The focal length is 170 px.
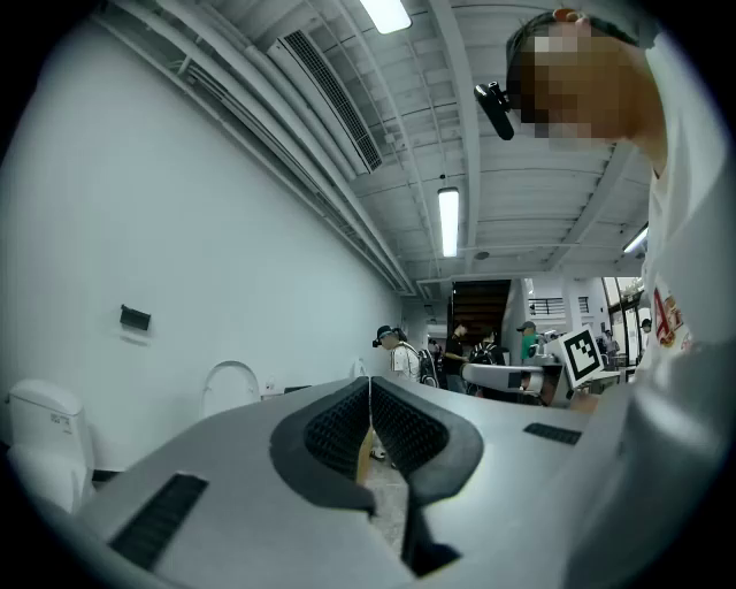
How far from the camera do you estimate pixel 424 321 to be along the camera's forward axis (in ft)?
14.04

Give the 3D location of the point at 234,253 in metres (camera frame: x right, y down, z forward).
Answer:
(-0.951, -0.299, 1.051)

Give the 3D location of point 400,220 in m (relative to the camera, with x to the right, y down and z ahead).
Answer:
(0.460, -1.030, 2.248)

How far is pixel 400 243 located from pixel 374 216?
0.71 m

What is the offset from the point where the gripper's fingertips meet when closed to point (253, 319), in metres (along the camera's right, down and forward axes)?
(-0.868, 0.128, 1.068)

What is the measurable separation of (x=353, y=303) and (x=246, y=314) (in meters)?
1.49

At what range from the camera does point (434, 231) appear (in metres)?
2.33

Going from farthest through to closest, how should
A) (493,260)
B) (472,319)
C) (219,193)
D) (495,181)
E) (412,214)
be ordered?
(472,319), (493,260), (412,214), (495,181), (219,193)

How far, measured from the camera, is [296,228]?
156.7 centimetres

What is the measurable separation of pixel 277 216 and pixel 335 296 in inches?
42.81

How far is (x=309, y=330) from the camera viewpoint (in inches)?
66.54

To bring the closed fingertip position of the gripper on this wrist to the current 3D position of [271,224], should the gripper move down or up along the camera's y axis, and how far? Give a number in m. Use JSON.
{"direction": "up", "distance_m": 0.660}

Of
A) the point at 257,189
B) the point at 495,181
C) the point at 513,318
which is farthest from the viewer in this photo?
the point at 513,318

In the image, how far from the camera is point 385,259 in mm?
2695

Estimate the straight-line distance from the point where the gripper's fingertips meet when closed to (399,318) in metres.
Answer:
4.34

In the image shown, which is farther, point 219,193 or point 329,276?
point 329,276

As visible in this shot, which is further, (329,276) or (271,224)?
(329,276)

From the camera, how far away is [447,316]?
13.586 feet

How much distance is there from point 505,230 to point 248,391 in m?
3.25

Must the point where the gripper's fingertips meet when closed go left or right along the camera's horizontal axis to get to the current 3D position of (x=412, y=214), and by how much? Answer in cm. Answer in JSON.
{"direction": "right", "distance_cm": 58.0}

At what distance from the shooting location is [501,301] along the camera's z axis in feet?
11.12

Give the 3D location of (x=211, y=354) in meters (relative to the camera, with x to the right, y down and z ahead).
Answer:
(-1.016, 0.388, 0.876)

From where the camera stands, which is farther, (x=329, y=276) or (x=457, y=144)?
(x=329, y=276)

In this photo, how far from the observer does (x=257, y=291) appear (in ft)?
3.99

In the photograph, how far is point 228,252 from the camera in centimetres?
101.2

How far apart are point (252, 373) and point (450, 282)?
363.0 cm

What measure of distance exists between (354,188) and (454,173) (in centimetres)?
110.6
